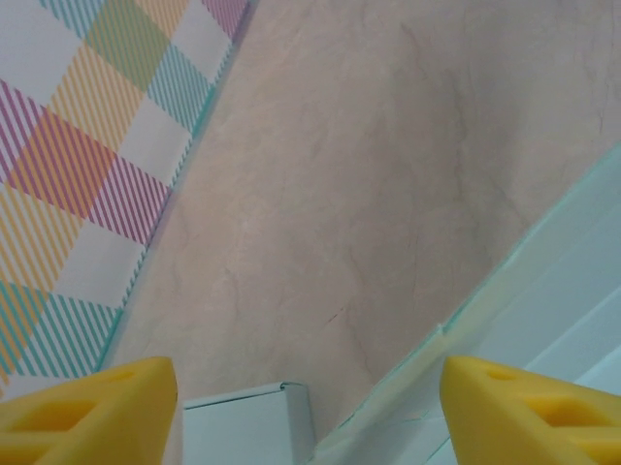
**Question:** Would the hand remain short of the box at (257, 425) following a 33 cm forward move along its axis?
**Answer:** no

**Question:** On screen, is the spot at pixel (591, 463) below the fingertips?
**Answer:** Yes.

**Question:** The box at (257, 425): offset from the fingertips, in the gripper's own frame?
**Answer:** It's 1.5 in to the left, 7.6 in down and 5.2 in forward.

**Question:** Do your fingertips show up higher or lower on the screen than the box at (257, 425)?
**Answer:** In the picture, the fingertips appear higher than the box at (257, 425).

